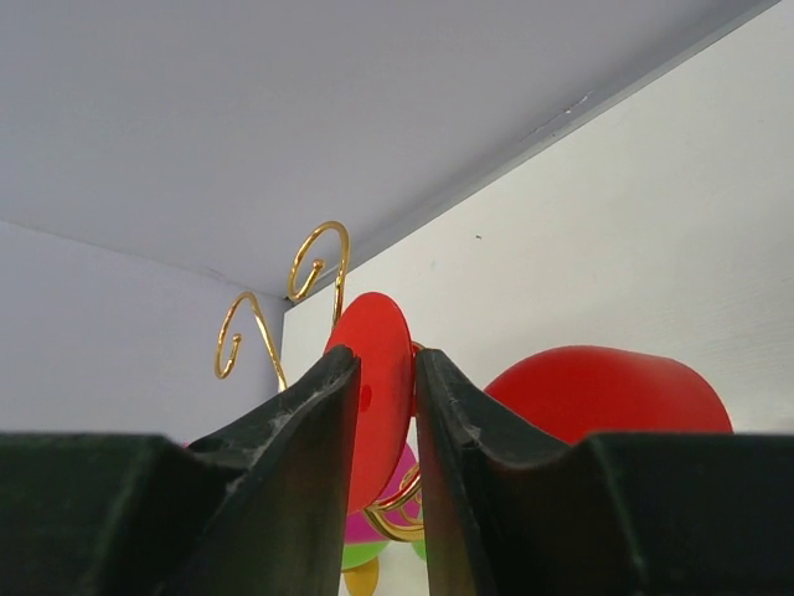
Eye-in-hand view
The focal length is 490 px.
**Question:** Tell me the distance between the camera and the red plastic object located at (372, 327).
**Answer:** about 6.6 inches

